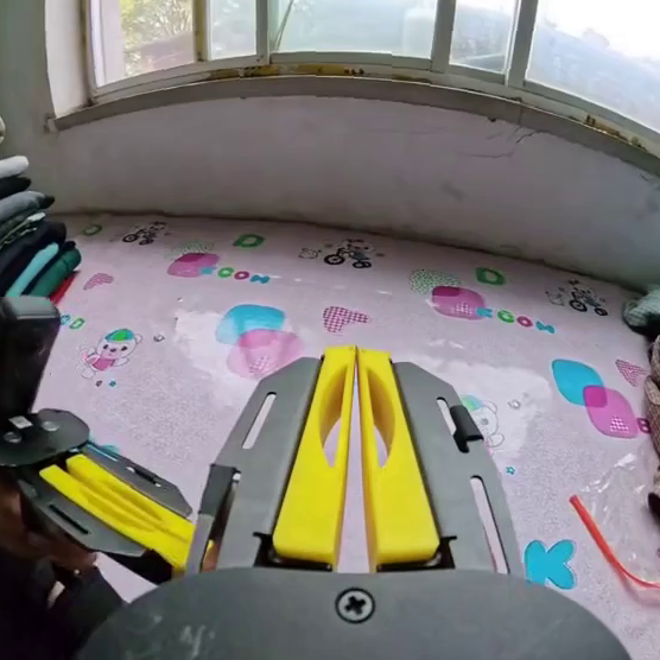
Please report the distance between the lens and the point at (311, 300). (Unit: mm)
933 millimeters.

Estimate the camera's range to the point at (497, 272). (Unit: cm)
107 centimeters.

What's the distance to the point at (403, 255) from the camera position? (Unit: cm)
113 centimeters.

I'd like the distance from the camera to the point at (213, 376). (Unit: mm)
725 millimeters.

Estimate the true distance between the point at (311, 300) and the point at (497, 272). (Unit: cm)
67 centimeters.

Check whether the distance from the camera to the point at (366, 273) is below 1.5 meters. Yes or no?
Yes.

